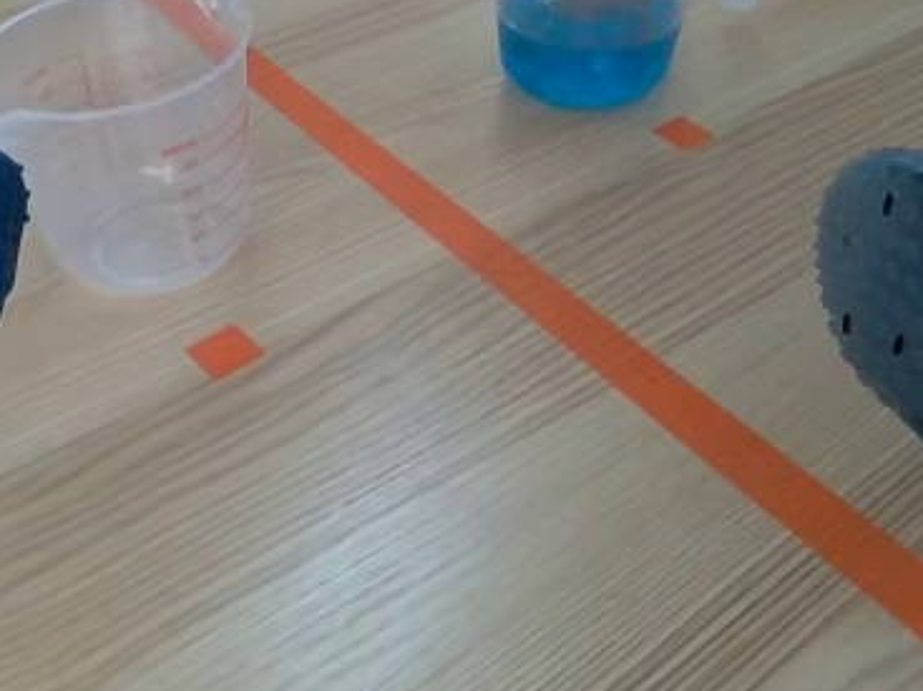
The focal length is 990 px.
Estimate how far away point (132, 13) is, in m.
0.36
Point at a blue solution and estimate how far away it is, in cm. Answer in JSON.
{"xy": [597, 61], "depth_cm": 41.2}
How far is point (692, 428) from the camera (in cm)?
29.2
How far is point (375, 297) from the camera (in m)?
0.35
